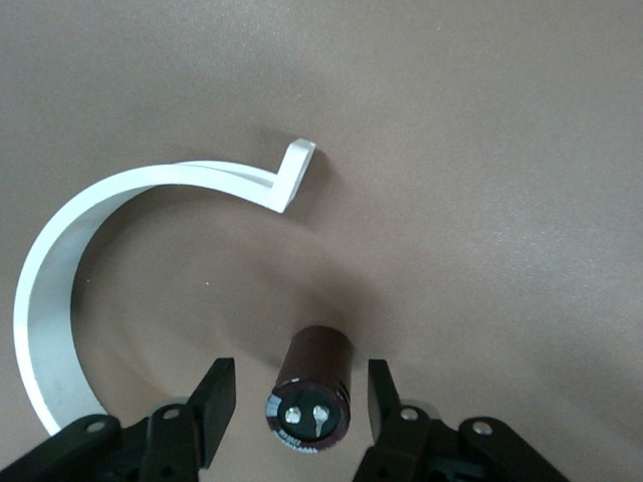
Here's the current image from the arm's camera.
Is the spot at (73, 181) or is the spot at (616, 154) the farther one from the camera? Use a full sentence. From the camera's viewpoint, the farther of the spot at (73, 181) and the spot at (616, 154) is the spot at (73, 181).
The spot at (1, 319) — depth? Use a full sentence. The spot at (1, 319) sits 18.8 centimeters from the camera.
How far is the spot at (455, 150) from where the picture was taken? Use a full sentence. From the viewpoint of this photo, the spot at (455, 150) is 15.2 centimeters away.
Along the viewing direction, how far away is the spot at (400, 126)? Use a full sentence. The estimated depth of the spot at (400, 126) from the camera is 15.2 centimeters.
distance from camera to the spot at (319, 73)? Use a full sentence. The depth of the spot at (319, 73) is 15.1 centimeters.
